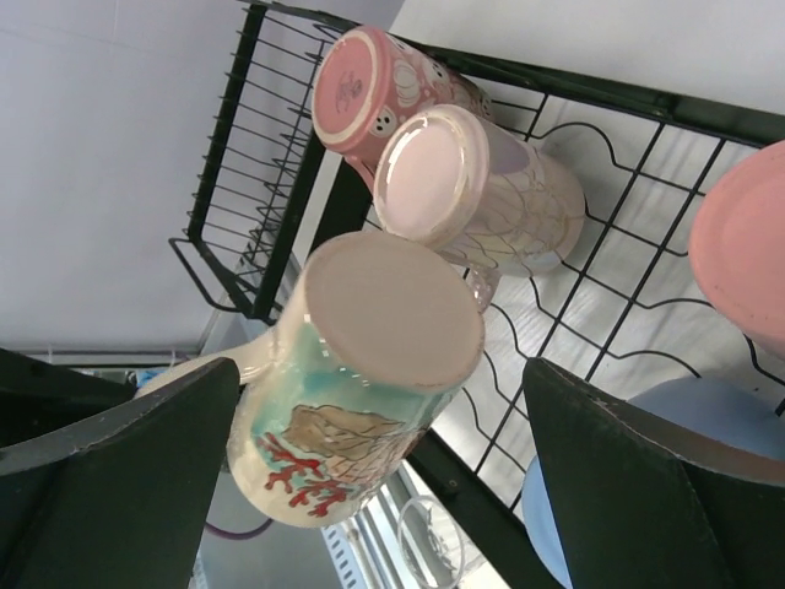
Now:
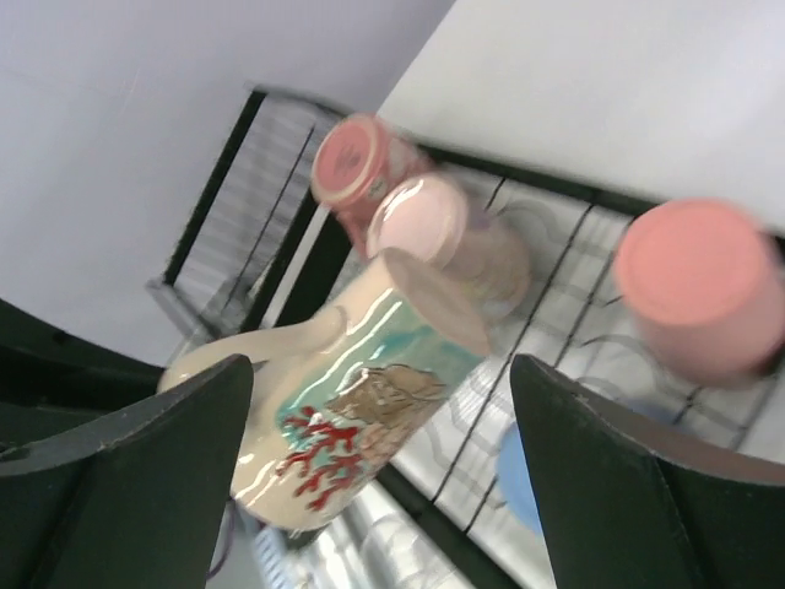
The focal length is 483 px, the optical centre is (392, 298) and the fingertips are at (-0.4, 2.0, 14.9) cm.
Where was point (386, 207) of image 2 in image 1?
[392, 152]
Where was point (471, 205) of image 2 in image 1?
[495, 140]
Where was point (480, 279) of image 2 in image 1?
[516, 231]
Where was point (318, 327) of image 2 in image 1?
[259, 352]
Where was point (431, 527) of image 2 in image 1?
[470, 506]
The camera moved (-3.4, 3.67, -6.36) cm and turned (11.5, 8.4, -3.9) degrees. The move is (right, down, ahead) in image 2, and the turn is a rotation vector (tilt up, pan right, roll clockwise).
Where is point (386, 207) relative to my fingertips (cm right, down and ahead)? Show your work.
Same point in image 1: (392, 152)
Lens distortion: small
Without the rotation = (392, 152) rotated by (-11.5, -8.4, 3.9) degrees = (328, 250)
Disparity in x = 328 - 386 = -58 px
Pixels from centre = 328 - 392 = -64 px
Depth = (focal length · move right - pixels from centre · move ahead) / disparity = (483 · (-3.4) - (-64) · (-6.36)) / (-58) = (-1642.2 - 407.04) / (-58) = -2049.24 / (-58) = 35.3 cm
Right of the camera = (x - centre x) · depth / focal length = (386 - 392) · 35.3 / 483 = -0.4 cm
Down from the camera = (y - centre y) · depth / focal length = (207 - 298) · 35.3 / 483 = -6.7 cm
From the fingertips = (right, down, depth) - fingertips = (-0.4, -6.7, 35.3) - (-0.4, 2.0, 14.9) = (0.0, -8.7, 20.4) cm
Between the fingers? no
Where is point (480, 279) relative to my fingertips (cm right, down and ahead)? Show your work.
Same point in image 1: (516, 231)
Lens distortion: small
Without the rotation = (516, 231) rotated by (-11.5, -8.4, 3.9) degrees = (443, 335)
Disparity in y = 335 - 279 = 56 px
Pixels from centre = 335 - 298 = 37 px
Depth = (focal length · move down - pixels from centre · move ahead) / disparity = (483 · 3.67 - 37 · (-6.36)) / 56 = (1772.61 - (-235.32)) / 56 = 2007.93 / 56 = 35.9 cm
Right of the camera = (x - centre x) · depth / focal length = (480 - 392) · 35.9 / 483 = 6.5 cm
Down from the camera = (y - centre y) · depth / focal length = (279 - 298) · 35.9 / 483 = -1.4 cm
From the fingertips = (right, down, depth) - fingertips = (6.5, -1.4, 35.9) - (-0.4, 2.0, 14.9) = (6.9, -3.4, 21.0) cm
Between the fingers? no
